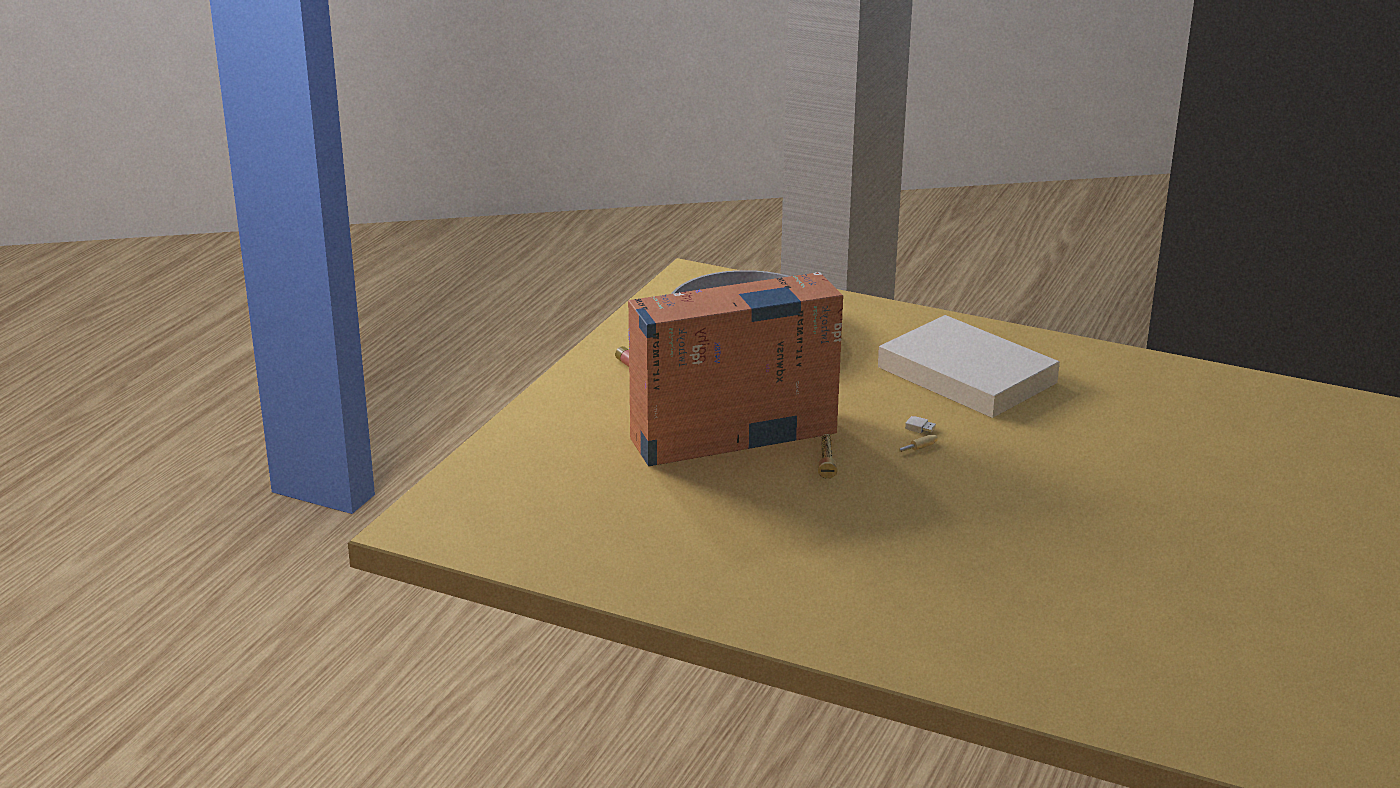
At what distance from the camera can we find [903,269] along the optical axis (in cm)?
434.3

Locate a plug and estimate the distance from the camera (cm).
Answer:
(920, 443), 179.2 cm

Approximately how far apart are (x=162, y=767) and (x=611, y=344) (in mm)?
1194

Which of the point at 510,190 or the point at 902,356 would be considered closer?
the point at 902,356

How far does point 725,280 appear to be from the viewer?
2.070 meters

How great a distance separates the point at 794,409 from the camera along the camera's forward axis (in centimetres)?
179.3

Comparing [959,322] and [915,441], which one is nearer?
[915,441]

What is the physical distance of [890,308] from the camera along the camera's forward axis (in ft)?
6.833

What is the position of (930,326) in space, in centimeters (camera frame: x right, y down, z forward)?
(25.3, -7.4, 198.1)

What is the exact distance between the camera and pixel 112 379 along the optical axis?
382.6 centimetres

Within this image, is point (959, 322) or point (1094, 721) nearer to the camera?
point (1094, 721)

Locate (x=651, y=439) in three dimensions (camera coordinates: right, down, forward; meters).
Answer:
(-0.047, 0.044, 1.751)

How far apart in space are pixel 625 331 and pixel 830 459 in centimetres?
37.8

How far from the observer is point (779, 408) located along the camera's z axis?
5.859ft

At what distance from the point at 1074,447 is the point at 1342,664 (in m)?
0.389

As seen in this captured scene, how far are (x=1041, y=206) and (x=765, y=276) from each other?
2772mm

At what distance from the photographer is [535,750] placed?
9.076ft

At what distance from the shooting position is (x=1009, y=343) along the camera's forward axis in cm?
194.5
